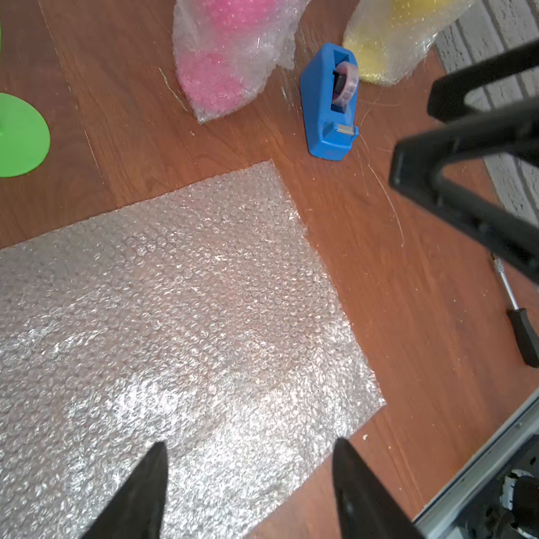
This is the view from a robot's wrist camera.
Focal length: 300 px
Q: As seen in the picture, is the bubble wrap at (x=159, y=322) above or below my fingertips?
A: Above
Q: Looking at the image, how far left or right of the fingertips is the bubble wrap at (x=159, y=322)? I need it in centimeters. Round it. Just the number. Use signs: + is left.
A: +9
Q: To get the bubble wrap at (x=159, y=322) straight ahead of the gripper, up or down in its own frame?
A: down
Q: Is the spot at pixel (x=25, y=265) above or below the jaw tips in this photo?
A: Above
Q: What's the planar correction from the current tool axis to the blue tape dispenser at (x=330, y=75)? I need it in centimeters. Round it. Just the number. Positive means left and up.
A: (-9, +12)
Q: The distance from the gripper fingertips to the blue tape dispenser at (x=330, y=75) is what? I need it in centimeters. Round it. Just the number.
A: 37
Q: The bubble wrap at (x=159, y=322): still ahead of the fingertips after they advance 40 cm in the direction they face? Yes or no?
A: No
